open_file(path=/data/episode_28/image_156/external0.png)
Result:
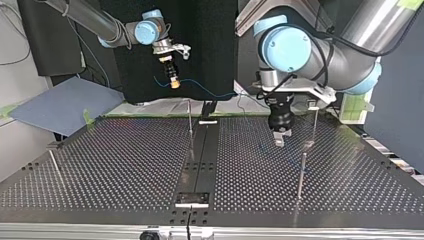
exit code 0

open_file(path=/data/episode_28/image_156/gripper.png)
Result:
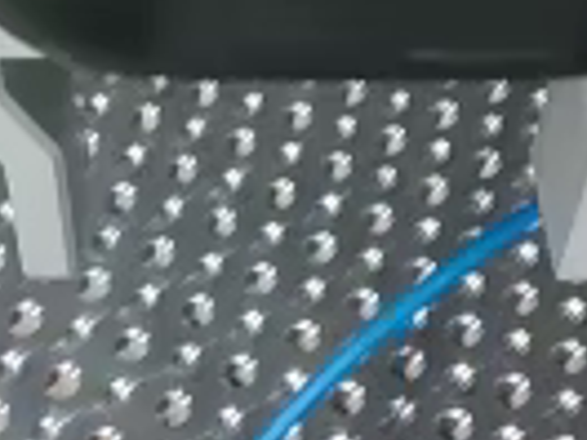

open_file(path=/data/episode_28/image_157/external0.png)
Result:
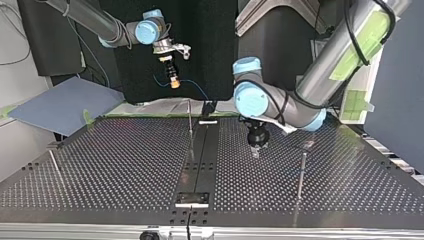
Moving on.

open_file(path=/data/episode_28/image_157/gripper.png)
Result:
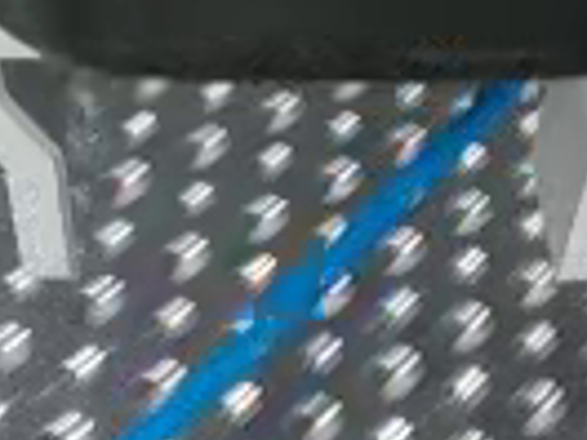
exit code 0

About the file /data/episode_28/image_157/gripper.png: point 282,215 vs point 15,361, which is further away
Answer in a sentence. When point 282,215 and point 15,361 are compared by camera distance, the farther is point 282,215.
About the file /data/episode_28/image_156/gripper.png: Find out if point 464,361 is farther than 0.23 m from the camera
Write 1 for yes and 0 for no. 1
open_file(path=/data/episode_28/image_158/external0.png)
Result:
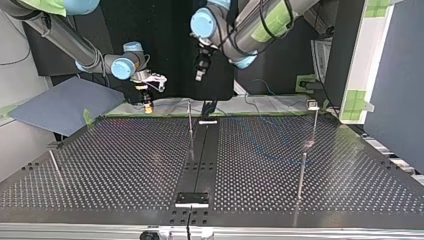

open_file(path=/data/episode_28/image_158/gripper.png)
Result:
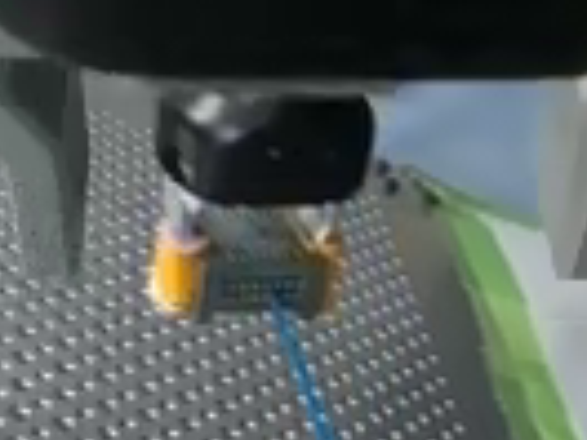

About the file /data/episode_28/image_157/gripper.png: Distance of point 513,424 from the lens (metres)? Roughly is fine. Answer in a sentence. Point 513,424 sits 0.25 m from the camera.
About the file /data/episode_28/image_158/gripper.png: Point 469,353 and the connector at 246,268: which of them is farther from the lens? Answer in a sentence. As for point 469,353 and the connector at 246,268, the farther away is point 469,353.
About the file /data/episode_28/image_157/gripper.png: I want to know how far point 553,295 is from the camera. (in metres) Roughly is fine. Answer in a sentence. Relative to the camera, point 553,295 sits at a depth of 0.27 m.
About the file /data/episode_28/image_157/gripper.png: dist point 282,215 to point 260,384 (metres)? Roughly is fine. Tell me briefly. Straight-line distance, point 282,215 to point 260,384: 0.04 m.
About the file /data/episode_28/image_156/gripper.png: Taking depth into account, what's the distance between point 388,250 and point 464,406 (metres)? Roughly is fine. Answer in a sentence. Point 464,406 lies at a distance from point 388,250 of about 0.05 m.
